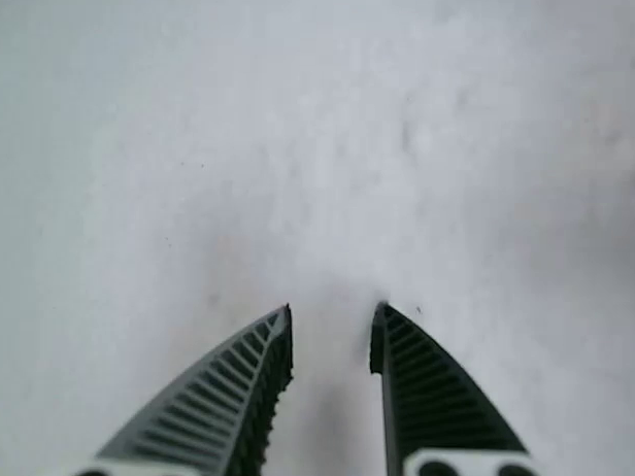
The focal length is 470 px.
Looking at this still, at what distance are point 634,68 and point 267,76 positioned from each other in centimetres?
12.3

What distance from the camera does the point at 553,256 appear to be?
13.9 cm

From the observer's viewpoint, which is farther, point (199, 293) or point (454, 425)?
point (199, 293)

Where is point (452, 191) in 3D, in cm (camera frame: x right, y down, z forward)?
(4.3, -1.5, 15.2)

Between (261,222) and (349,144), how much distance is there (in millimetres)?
42

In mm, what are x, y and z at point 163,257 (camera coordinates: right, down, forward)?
(-60, 7, 181)

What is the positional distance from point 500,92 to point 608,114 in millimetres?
32

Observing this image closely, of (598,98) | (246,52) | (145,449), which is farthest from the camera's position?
(246,52)

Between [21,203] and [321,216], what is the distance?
144mm

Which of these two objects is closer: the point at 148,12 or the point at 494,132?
the point at 494,132

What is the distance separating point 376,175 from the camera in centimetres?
16.0

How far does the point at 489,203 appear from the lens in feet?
0.48

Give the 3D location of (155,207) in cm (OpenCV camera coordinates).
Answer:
(-6.5, -1.2, 18.7)

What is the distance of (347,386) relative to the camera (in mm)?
149

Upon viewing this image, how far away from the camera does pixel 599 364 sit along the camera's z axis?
0.427 feet

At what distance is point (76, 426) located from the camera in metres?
0.18

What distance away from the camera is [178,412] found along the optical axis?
0.299 feet

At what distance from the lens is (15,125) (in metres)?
0.22

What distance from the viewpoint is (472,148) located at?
0.502 feet

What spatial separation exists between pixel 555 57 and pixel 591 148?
0.108ft

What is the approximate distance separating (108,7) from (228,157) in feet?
0.35

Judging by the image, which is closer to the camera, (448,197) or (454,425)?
(454,425)

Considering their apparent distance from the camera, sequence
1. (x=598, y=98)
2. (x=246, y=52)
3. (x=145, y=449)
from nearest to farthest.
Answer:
(x=145, y=449), (x=598, y=98), (x=246, y=52)
